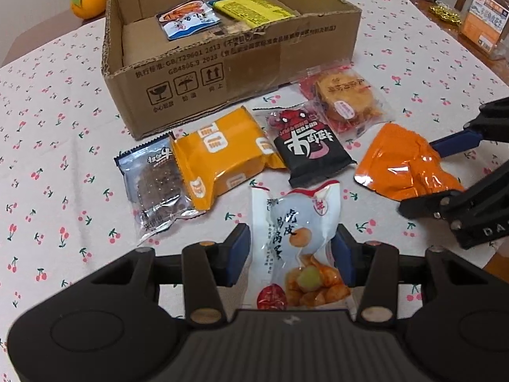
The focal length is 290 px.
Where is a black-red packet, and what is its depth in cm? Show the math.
Location: (310, 145)
Edge pixels: (277, 152), (329, 126)
Size in the image = √((329 − 277)² + (152 − 126)²) = 58 px
Actual size ≈ 4.9 cm
Depth = focal length × actual size ÷ size in the image = 290 × 4.9 ÷ 58 = 24.5 cm
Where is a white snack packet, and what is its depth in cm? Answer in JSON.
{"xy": [297, 243], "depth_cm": 14.1}
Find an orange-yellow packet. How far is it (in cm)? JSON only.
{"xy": [225, 157], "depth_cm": 20.8}
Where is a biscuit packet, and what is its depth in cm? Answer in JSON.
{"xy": [344, 94], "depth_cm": 26.8}
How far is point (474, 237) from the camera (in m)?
0.14
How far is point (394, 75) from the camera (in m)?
0.33
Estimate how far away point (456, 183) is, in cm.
21.1
